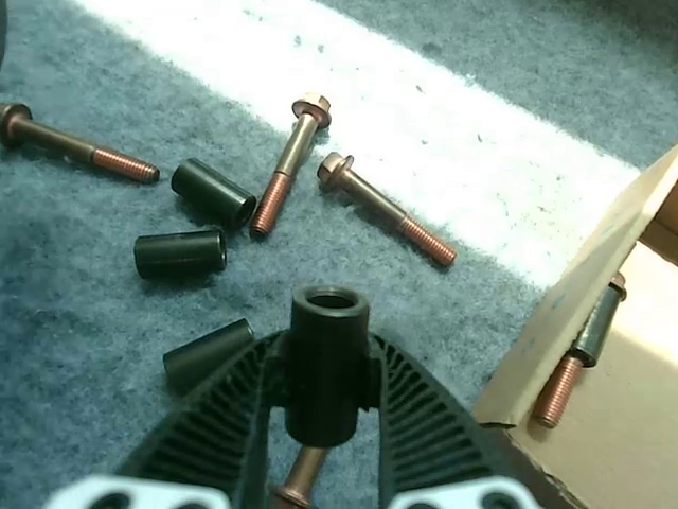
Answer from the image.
Prompt: the spot at [590, 22] or the black cylindrical sleeve at [329, 318] nearer to camera
Response: The black cylindrical sleeve at [329, 318]

Prompt: I want to know how far the spot at [217, 330] is from the camera.
Response: 19.2 centimeters

Prompt: From the camera, how far is the spot at [653, 470]?
Response: 19.6 centimeters

Prompt: distance from camera to the spot at [455, 113]?
Response: 25.6 centimeters

Prompt: Can you tell how much farther the camera is from the spot at [54, 413] than from the spot at [350, 313]?
Response: 6.7 centimeters

Prompt: Guess how far the spot at [415, 396] is from the lens.
Response: 9.9 centimeters

